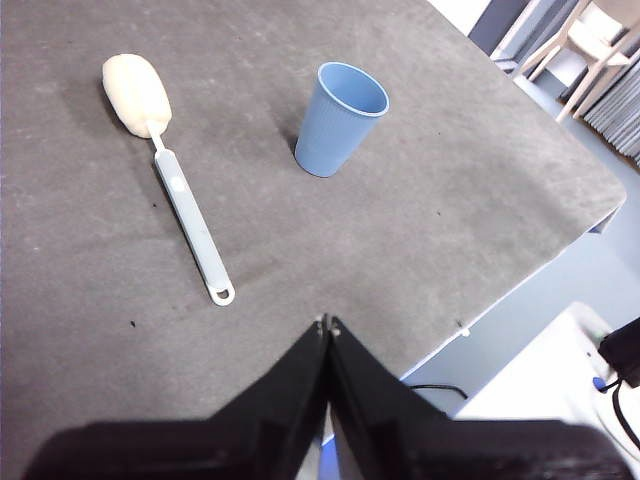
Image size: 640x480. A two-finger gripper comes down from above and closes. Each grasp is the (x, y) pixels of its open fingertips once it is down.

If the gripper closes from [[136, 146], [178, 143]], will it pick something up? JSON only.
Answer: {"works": true}

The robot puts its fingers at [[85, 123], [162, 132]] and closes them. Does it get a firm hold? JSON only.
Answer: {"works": false, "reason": "slips"}

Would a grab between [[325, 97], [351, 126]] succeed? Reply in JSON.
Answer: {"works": false, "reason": "too_narrow"}

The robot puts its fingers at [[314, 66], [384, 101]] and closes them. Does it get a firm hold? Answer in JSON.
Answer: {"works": false, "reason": "misses"}

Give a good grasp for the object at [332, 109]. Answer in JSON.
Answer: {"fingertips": [[306, 87], [380, 129]]}

